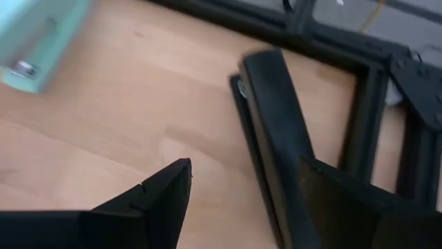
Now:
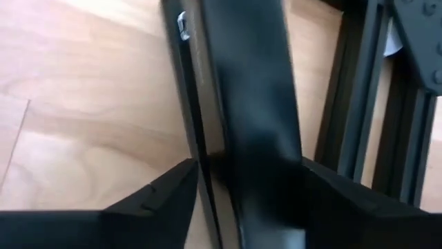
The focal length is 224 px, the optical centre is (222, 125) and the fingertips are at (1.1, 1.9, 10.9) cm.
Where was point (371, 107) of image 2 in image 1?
[375, 138]
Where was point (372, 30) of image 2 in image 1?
[376, 88]
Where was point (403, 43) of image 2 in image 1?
[403, 96]
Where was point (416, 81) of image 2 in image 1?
[421, 123]
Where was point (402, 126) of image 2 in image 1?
[412, 155]
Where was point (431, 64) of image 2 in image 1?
[432, 110]
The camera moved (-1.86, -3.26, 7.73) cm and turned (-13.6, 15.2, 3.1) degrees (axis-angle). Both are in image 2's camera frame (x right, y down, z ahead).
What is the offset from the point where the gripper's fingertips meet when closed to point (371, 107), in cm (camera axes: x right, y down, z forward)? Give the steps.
Match in image 1: (375, 138)
Lens distortion: small
Corrected for the turn = (375, 138) rotated by (13.6, -15.2, -3.1) degrees = (300, 80)
Parallax in x = 300 − 371 = -71 px
Pixels from centre = 300 − 222 = 78 px
Depth = (focal length × move right − pixels from centre × move ahead) / parallax = (224 × (-1.86) − 78 × 7.73) / (-71) = (-416.64 − 602.94) / (-71) = -1019.58 / (-71) = 14.4 cm
Right of the camera = (x − centre x) × depth / focal length = (371 − 222) × 14.4 / 224 = 9.6 cm
Down from the camera = (y − centre y) × depth / focal length = (107 − 125) × 14.4 / 224 = -1.2 cm
From the fingertips = (right, down, depth) − fingertips = (9.6, -1.2, 14.4) − (1.1, 1.9, 10.9) = (8.5, -3.1, 3.5) cm
Between the fingers? no
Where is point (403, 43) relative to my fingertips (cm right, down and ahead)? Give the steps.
Match in image 1: (403, 96)
Lens distortion: small
Corrected for the turn = (403, 96) rotated by (13.6, -15.2, -3.1) degrees = (325, 41)
Parallax in x = 325 − 403 = -78 px
Pixels from centre = 325 − 222 = 103 px
Depth = (focal length × move right − pixels from centre × move ahead) / parallax = (224 × (-1.86) − 103 × 7.73) / (-78) = (-416.64 − 796.19) / (-78) = -1212.83 / (-78) = 15.5 cm
Right of the camera ≈ 12.8 cm
Down from the camera ≈ -5.7 cm
From the fingertips = (right, down, depth) − fingertips = (12.8, -5.7, 15.5) − (1.1, 1.9, 10.9) = (11.7, -7.6, 4.6) cm
Between the fingers? no
